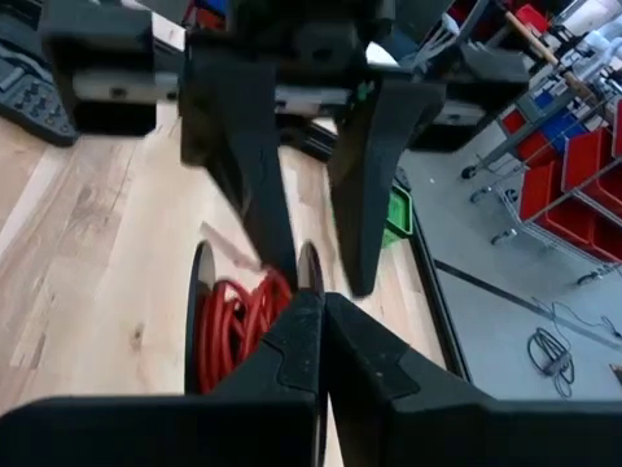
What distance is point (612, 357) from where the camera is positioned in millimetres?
3048

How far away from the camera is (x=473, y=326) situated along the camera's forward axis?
2.235 metres

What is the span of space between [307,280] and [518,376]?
2.424 m

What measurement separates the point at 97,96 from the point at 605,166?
122.18 inches

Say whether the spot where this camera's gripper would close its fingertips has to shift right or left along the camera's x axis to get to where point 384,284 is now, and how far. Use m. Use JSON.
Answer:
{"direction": "right", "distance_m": 0.100}

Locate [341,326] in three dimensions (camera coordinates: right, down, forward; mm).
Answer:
(6, 18, 84)

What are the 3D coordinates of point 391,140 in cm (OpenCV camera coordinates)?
(3.0, -3.5, 16.0)

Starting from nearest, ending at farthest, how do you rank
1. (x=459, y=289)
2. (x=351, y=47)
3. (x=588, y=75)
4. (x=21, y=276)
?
(x=351, y=47) → (x=21, y=276) → (x=459, y=289) → (x=588, y=75)

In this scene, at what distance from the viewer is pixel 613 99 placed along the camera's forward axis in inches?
110.08

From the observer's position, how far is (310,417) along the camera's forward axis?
0.116ft

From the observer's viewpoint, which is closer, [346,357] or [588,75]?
[346,357]

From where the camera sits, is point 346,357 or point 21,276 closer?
point 346,357

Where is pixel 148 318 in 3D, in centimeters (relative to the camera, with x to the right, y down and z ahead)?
(-14.4, 7.5, 36.1)

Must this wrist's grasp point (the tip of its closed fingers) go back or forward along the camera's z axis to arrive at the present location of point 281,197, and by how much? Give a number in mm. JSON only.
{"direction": "forward", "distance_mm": 32}

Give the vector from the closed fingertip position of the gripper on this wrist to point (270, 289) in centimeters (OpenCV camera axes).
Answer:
(-1.6, -0.1, 2.5)

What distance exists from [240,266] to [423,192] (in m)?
2.552

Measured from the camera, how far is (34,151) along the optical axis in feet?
1.278

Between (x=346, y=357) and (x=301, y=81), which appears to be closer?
(x=346, y=357)

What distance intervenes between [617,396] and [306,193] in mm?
3017

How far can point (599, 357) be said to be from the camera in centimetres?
292.0

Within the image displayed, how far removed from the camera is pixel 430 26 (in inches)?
106.67

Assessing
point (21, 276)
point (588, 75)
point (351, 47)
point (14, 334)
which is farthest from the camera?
point (588, 75)

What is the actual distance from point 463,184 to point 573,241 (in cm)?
84.3

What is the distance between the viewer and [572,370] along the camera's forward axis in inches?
101.12

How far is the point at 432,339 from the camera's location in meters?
0.594

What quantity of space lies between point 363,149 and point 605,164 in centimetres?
305.2

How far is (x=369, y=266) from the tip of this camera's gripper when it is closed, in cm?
4.8
